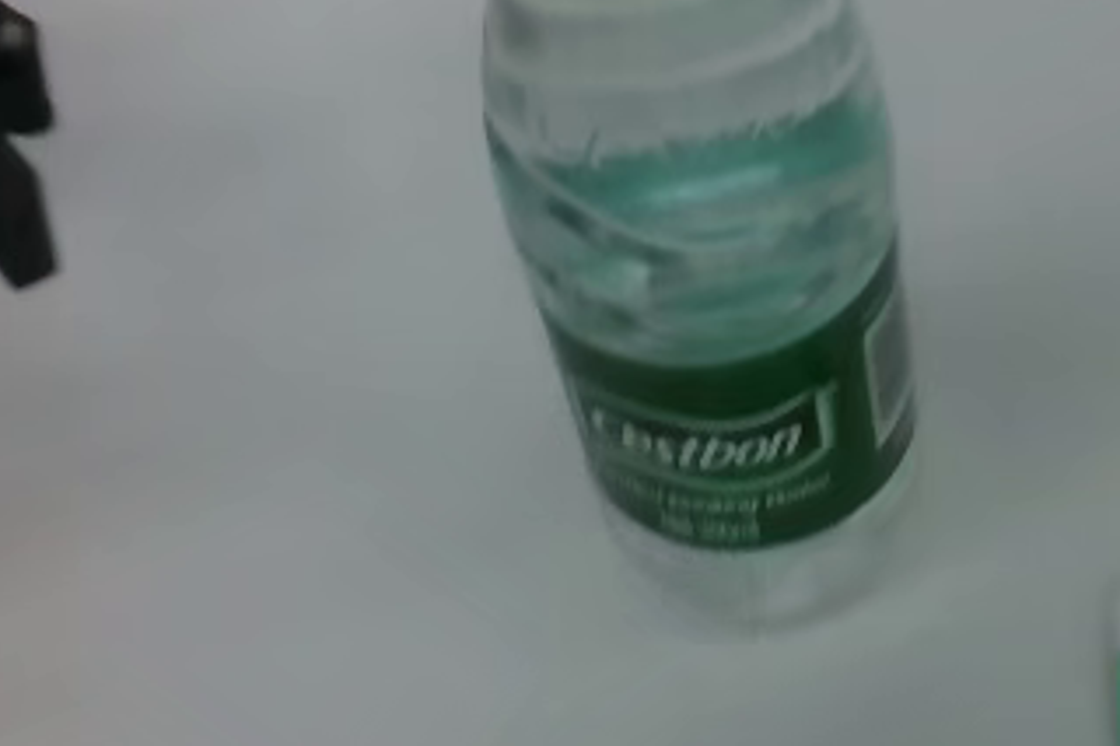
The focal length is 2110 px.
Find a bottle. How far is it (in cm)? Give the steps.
Pixel: (684, 92)
Endpoints: (499, 177), (876, 83)
Apparent size = sqrt((876 - 499)**2 + (177 - 83)**2) = 389 px
Actual size ~ 5.4 cm
Depth = focal length * actual size / apparent size = 2110 * 5.4 / 389 = 29.3 cm
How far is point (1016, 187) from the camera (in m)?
0.428
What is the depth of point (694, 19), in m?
0.268
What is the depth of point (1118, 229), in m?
0.419
